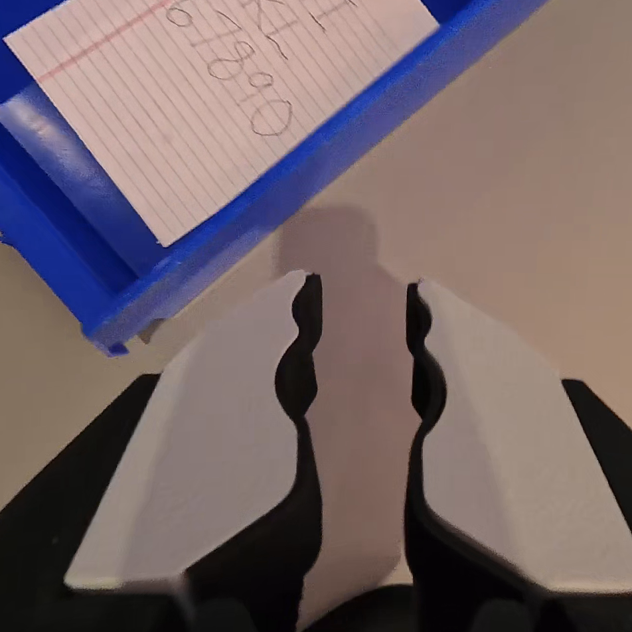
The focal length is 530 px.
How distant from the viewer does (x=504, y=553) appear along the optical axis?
63 mm

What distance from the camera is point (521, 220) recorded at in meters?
0.269

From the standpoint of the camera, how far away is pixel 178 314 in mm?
268

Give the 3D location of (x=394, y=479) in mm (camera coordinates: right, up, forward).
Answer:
(39, -81, 259)

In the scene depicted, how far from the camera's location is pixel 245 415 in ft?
0.281

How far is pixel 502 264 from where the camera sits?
0.267 metres

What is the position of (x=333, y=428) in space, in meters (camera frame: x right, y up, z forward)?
(0.009, -0.056, 0.262)

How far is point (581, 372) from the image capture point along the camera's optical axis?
0.261 metres

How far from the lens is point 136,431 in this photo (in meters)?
0.084

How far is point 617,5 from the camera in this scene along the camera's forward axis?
0.909 feet

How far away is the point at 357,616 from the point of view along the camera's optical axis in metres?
0.241

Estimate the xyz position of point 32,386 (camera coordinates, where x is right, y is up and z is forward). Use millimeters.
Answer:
(-133, -34, 267)
